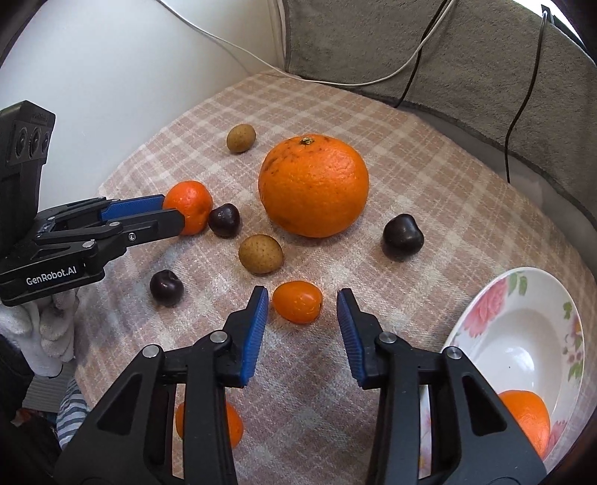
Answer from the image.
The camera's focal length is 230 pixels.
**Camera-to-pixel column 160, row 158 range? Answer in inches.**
8.8 inches

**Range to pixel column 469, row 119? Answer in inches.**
7.1 inches

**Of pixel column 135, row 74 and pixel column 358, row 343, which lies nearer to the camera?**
pixel column 358, row 343

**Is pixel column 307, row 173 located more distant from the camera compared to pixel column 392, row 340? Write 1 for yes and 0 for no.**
1

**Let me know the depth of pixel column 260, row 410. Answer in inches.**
4.0 inches

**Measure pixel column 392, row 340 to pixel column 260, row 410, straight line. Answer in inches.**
3.5 inches

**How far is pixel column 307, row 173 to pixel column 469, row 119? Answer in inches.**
8.5 inches

